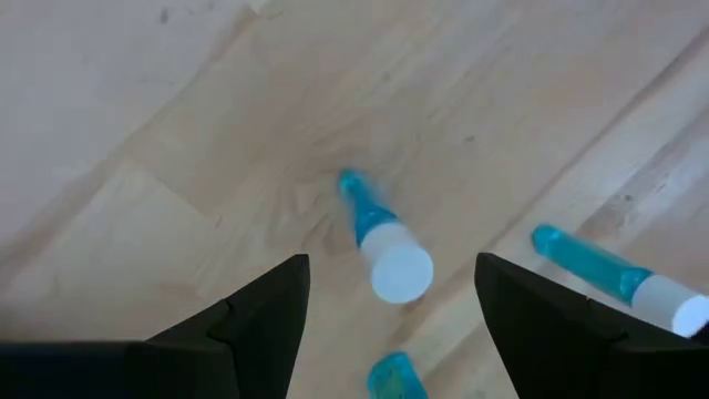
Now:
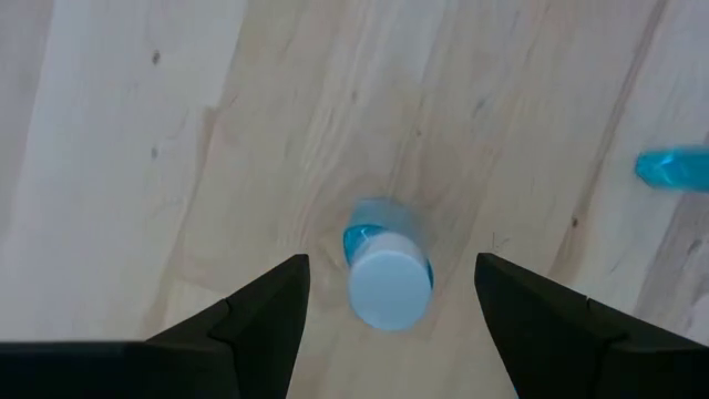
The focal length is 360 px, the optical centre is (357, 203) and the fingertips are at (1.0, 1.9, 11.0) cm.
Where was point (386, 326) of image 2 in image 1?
[393, 300]
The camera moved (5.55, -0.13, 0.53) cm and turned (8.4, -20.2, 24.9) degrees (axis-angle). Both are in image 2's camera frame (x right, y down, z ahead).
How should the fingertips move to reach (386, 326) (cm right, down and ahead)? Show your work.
Same point in image 1: (393, 300)
Lens distortion: small
Without the rotation = (393, 300) rotated by (-8.4, 20.2, -24.9) degrees = (594, 315)
Shift in x = 594 - 386 = 208 px
Pixels from centre = 594 - 357 = 237 px
Depth = (focal length * move right - pixels from centre * move ahead) / shift = (360 * 5.55 - 237 * 0.53) / 208 = (1998 - 125.61) / 208 = 1872.39 / 208 = 9.0 cm
Right of the camera = (x - centre x) * depth / focal length = (386 - 357) * 9.0 / 360 = 0.7 cm
Down from the camera = (y - centre y) * depth / focal length = (326 - 203) * 9.0 / 360 = 3.1 cm
From the fingertips = (right, down, depth) - fingertips = (0.7, 3.1, 9.0) - (1.0, 1.9, 11.0) = (-0.3, 1.2, -2.0) cm
Would closing now pinch that exact spot? yes
